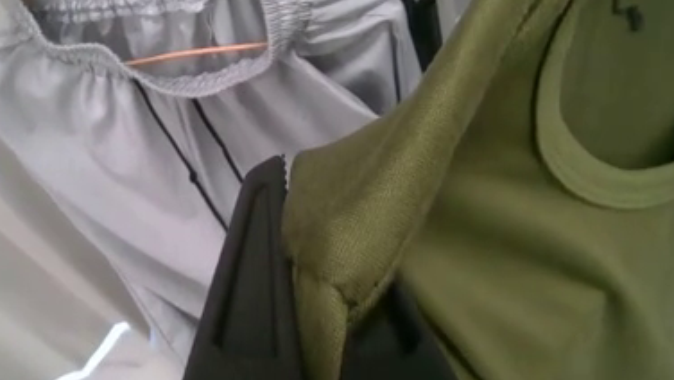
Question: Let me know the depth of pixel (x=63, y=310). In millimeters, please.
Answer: 1292 millimeters

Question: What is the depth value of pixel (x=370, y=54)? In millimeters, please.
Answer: 479 millimeters

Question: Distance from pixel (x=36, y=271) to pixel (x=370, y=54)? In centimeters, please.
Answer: 103.0 centimeters

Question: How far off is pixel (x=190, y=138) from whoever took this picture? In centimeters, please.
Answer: 54.3 centimeters

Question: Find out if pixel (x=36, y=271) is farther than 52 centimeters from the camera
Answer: yep

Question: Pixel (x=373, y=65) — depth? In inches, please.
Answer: 19.0 inches

